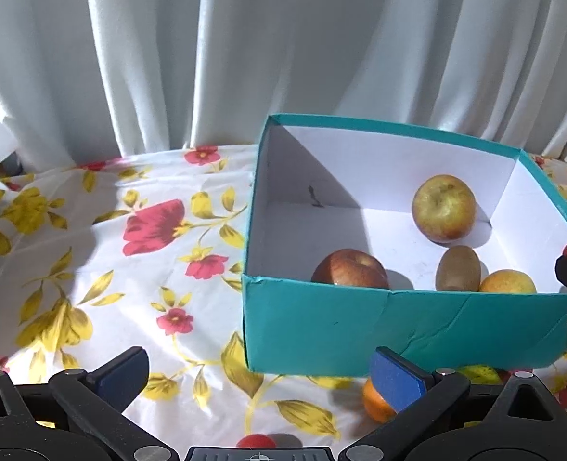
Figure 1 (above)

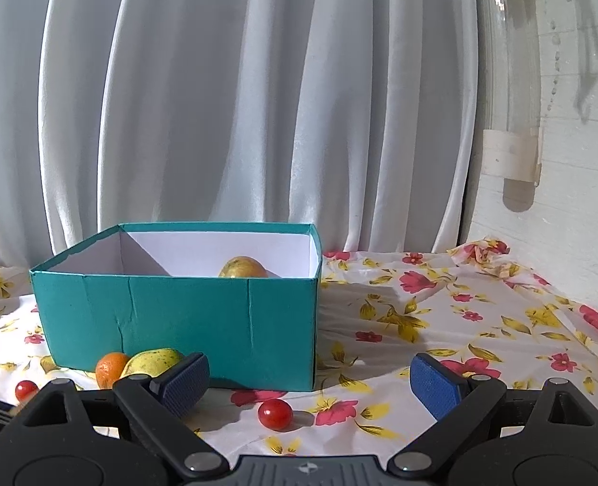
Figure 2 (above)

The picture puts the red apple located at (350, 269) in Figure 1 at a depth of 26 cm.
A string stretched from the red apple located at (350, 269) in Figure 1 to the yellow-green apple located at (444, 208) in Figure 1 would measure 14 cm.
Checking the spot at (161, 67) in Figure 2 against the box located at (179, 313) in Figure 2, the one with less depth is the box located at (179, 313) in Figure 2.
